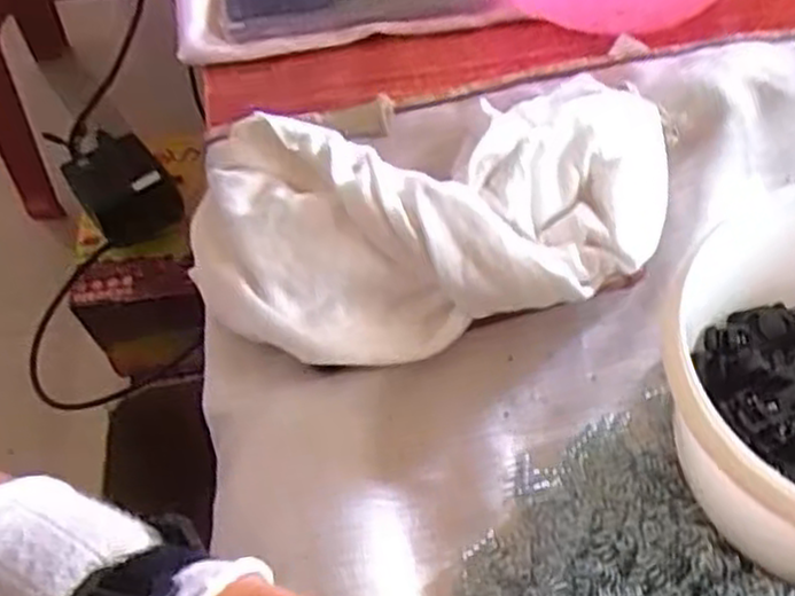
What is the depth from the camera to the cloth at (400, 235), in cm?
38.5
